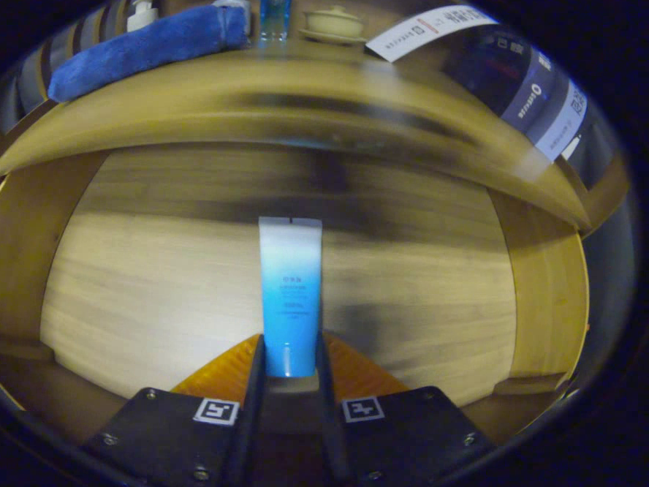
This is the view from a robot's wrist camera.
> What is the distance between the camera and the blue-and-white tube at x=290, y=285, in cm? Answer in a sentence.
From the viewpoint of this photo, the blue-and-white tube at x=290, y=285 is 14.9 centimetres away.
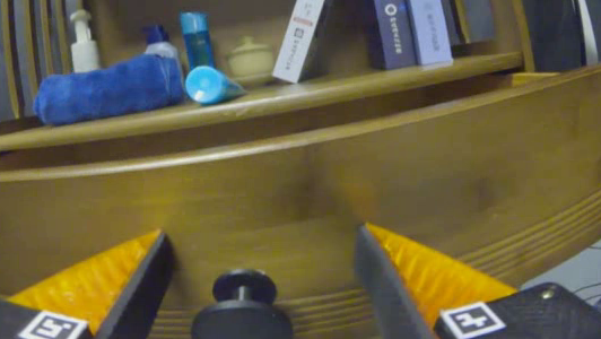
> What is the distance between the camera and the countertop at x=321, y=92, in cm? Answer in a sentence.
From the viewpoint of this photo, the countertop at x=321, y=92 is 26.8 centimetres away.
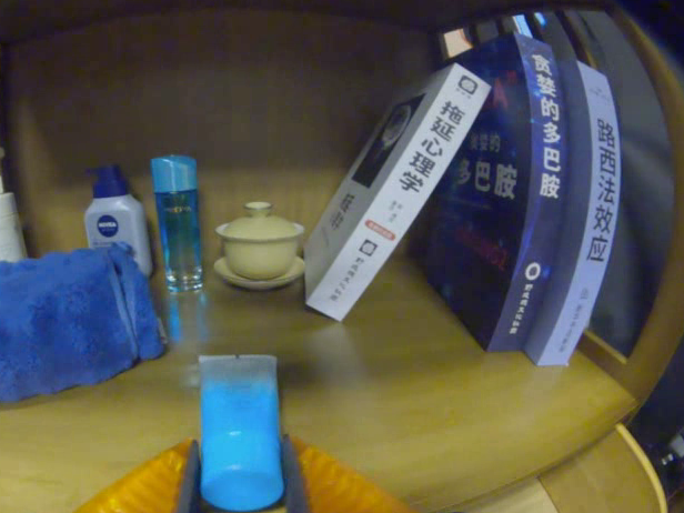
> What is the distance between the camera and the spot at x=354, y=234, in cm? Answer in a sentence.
From the viewpoint of this photo, the spot at x=354, y=234 is 26.5 centimetres away.
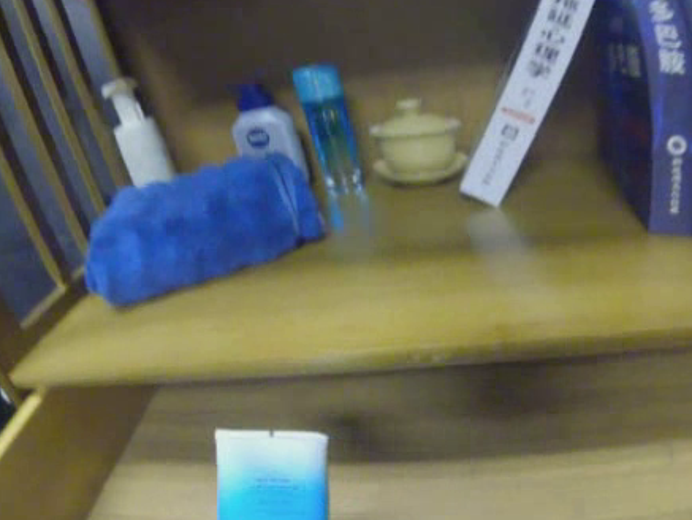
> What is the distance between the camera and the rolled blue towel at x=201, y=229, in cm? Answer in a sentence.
From the viewpoint of this photo, the rolled blue towel at x=201, y=229 is 33.6 centimetres away.
